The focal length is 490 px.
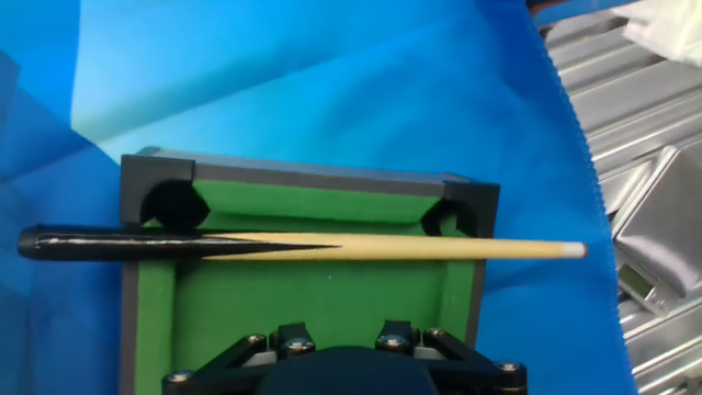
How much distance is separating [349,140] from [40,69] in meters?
0.211

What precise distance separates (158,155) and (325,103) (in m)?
0.124

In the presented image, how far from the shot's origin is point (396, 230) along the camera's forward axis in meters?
0.335

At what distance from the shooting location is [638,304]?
0.461 metres

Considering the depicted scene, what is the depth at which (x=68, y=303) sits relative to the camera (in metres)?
0.349

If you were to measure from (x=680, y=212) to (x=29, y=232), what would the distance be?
0.494m

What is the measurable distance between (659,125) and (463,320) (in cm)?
26.0

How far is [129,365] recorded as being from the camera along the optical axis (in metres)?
0.295

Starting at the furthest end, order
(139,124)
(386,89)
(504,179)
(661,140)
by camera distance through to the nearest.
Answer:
1. (661,140)
2. (504,179)
3. (386,89)
4. (139,124)

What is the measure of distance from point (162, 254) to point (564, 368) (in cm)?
36.8

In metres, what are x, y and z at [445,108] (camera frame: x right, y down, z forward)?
(0.072, -0.066, 0.387)

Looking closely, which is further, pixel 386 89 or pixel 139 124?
pixel 386 89

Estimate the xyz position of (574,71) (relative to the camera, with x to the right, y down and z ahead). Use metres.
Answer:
(0.181, -0.099, 0.409)

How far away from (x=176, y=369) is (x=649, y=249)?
39.9 centimetres

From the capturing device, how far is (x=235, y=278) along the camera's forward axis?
317 mm

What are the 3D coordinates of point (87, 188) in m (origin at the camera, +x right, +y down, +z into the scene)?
(-0.182, -0.003, 0.340)

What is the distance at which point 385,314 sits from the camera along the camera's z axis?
1.133ft

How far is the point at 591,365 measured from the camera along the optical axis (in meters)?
0.460

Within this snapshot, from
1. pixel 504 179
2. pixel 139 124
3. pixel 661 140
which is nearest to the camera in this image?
pixel 139 124

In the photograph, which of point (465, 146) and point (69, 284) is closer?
point (69, 284)

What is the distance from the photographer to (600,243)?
424mm

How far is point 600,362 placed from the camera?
0.461 meters

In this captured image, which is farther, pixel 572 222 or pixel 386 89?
pixel 572 222
